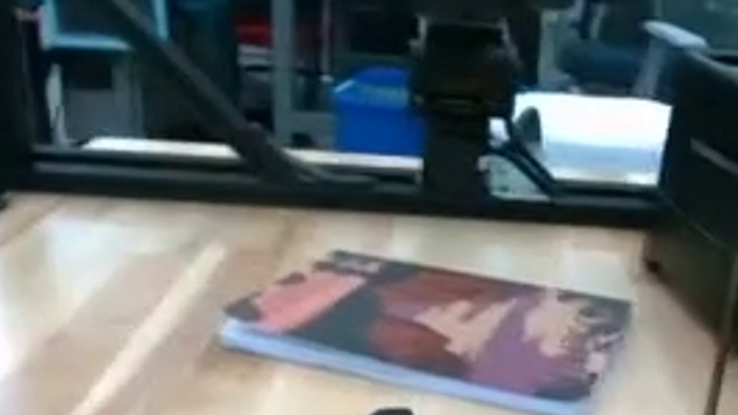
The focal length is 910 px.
Between point <655, 288> and point <293, 54>, the one that comes first in depth is point <655, 288>.
In this image, the depth of point <391, 98> is roughly 2.23 metres.
From the viewpoint of this photo, point <265, 26> is 2.97 metres away.
The estimated depth of point <318, 87> from the camera is 2.82 metres.
